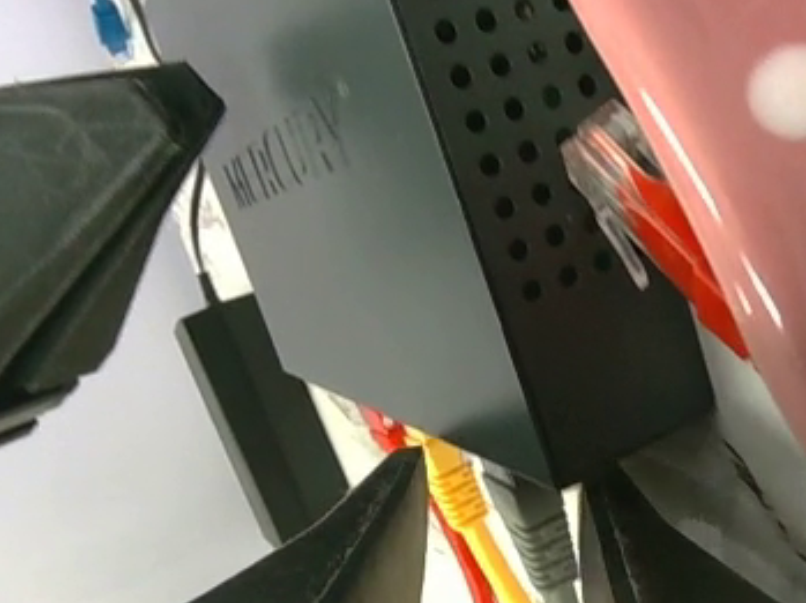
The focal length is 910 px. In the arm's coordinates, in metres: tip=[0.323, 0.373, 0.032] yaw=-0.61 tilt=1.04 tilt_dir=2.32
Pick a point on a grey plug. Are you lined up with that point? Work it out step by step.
Grey plug: at (536, 541)
Going straight down, the gripper lands at: (502, 470)
Error right in the image ≈ 0.008 m
Error up in the image ≈ -0.011 m
Image right, in the arm's axes = (cos(yaw), sin(yaw)) = (cos(-0.61), sin(-0.61)) = (0.820, -0.573)
Image up, in the arm's axes = (-sin(yaw), cos(yaw)) = (0.573, 0.820)
Move = error right × image right + error up × image up = 0.008 × (0.820, -0.573) + (-0.011) × (0.573, 0.820) = (0.000, -0.014) m
Goal = tip + move = (0.323, 0.373) + (0.000, -0.014) = (0.323, 0.359) m
Distance to move = √(0.000² + (-0.014)²) = 0.014 m
Lined up (within 0.02 m)? 0.014 < 0.02, so yes
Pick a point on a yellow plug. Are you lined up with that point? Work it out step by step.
Yellow plug: at (458, 481)
Going straight down, the gripper lands at: (502, 470)
Error right in the image ≈ -0.027 m
Error up in the image ≈ -0.031 m
Image right, in the arm's axes = (cos(yaw), sin(yaw)) = (cos(-0.61), sin(-0.61)) = (0.820, -0.573)
Image up, in the arm's axes = (-sin(yaw), cos(yaw)) = (0.573, 0.820)
Move = error right × image right + error up × image up = -0.027 × (0.820, -0.573) + (-0.031) × (0.573, 0.820) = (-0.040, -0.010) m
Goal = tip + move = (0.323, 0.373) + (-0.040, -0.010) = (0.283, 0.363) m
Distance to move = √((-0.040)² + (-0.010)²) = 0.041 m
Lined up (within 0.02 m)? 0.041 ≥ 0.02, so no
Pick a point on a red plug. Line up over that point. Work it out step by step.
Red plug: at (668, 232)
Going straight down, the gripper lands at: (502, 470)
Error right in the image ≈ 0.030 m
Error up in the image ≈ 0.060 m
Image right, in the arm's axes = (cos(yaw), sin(yaw)) = (cos(-0.61), sin(-0.61)) = (0.820, -0.573)
Image up, in the arm's axes = (-sin(yaw), cos(yaw)) = (0.573, 0.820)
Move = error right × image right + error up × image up = 0.030 × (0.820, -0.573) + 0.060 × (0.573, 0.820) = (0.059, 0.032) m
Goal = tip + move = (0.323, 0.373) + (0.059, 0.032) = (0.382, 0.405) m
Distance to move = √(0.059² + 0.032²) = 0.067 m
Lined up to begin with (within 0.02 m)? 0.067 ≥ 0.02, so no
